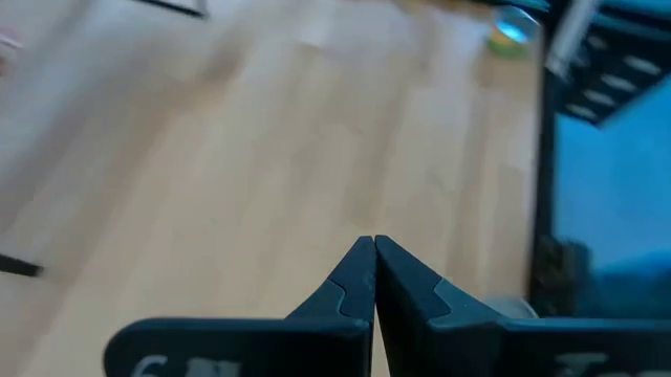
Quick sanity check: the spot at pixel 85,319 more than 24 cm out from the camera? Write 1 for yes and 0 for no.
1

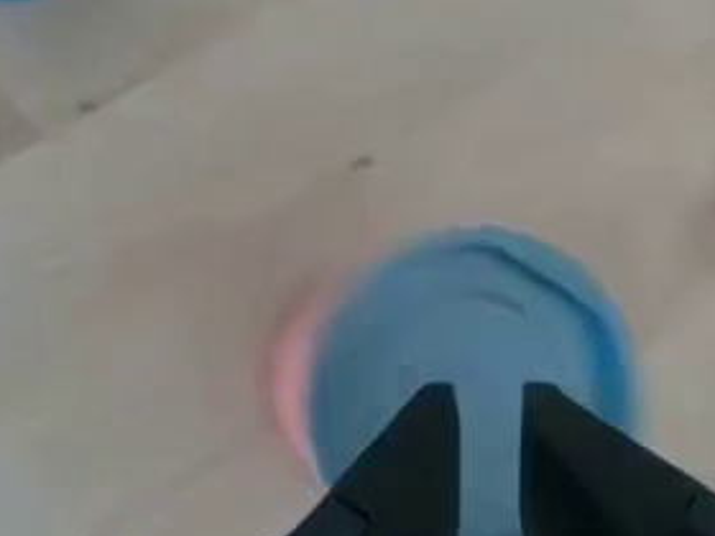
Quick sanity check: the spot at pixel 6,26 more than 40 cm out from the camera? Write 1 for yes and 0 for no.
0

